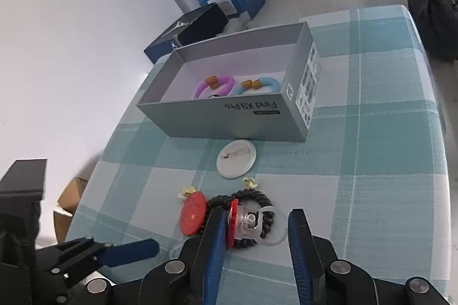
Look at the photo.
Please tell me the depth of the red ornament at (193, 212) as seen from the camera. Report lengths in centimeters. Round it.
22 centimeters
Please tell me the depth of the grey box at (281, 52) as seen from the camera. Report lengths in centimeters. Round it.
27 centimeters
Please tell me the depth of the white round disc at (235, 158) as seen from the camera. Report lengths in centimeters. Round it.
25 centimeters
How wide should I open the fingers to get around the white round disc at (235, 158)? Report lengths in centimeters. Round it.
4 centimeters
